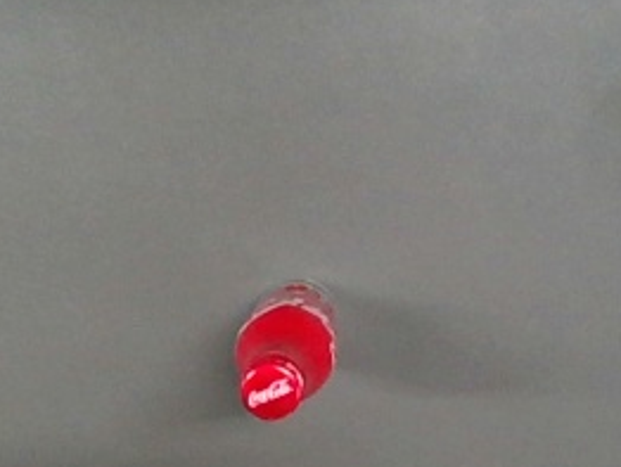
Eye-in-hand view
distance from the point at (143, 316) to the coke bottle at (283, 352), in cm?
Roughly 15.7 cm.
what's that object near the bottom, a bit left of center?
It's a Coca-Cola bottle with a red cap.
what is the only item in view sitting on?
The bottle is on a plain grey surface.
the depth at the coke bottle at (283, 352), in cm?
Roughly 45.6 cm.
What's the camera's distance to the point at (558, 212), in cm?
Roughly 56.9 cm.
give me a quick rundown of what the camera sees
A single Coca-Cola bottle with a red cap is seen from above on a plain grey surface. It's in the lower part of the frame with a soft shadow to its right. The rest of the view is empty.
